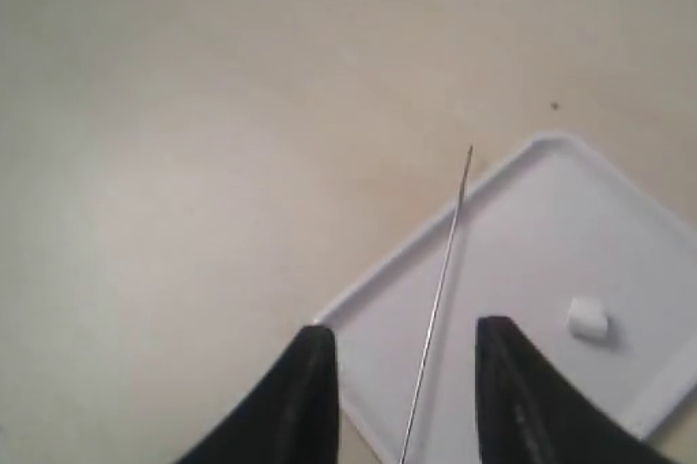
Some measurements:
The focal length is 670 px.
Is 20 centimeters more than the distance from the fingertips to the thin metal skewer at (439, 293)?
1. Yes 2. No
Answer:
2
Is 20 centimeters more than the distance from the fingertips to the white tray at (557, 226)?
1. No 2. Yes
Answer:
1
